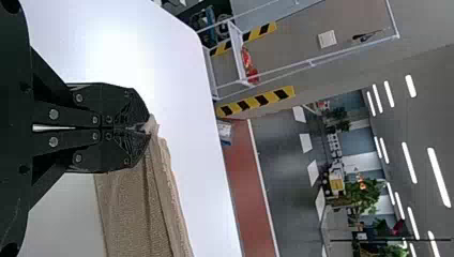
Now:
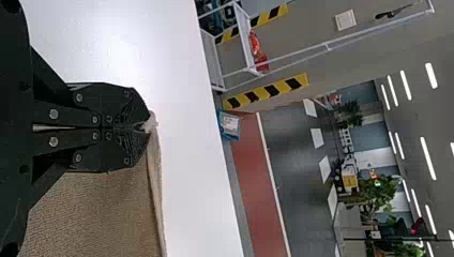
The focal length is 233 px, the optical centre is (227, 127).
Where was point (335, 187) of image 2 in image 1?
[323, 191]
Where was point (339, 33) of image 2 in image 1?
[322, 51]
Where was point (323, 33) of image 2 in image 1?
[308, 50]
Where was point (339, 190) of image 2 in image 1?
[327, 193]
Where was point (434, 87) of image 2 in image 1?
[412, 96]
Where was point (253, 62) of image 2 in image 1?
[244, 75]
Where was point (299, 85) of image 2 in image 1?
[286, 95]
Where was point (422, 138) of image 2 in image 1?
[404, 143]
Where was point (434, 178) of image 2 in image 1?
[414, 181]
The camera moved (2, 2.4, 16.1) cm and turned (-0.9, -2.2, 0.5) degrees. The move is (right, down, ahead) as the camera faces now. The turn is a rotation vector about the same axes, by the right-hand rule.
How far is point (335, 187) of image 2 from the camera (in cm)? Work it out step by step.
In image 1: (323, 191)
Lens distortion: small
Without the rotation = (323, 191) rotated by (0.9, 2.2, -0.5) degrees = (334, 187)
Parallax in x = 334 − 335 = -1 px, too small to triangulate
Depth ≈ 765.2 cm
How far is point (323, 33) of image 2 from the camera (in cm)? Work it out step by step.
In image 1: (308, 50)
Lens distortion: small
Without the rotation = (308, 50) rotated by (0.9, 2.2, -0.5) degrees = (318, 44)
Parallax in y = 44 − 33 = 11 px
Pixels from centre = 44 − 127 = -83 px
Depth = (focal length × move down − pixels from centre × move ahead) ÷ parallax = (233 × 2.4 − (-83) × 16.1) ÷ 11 = (559.2 − (-1336.3)) ÷ 11 = 1895.5 ÷ 11 = 172.3 cm
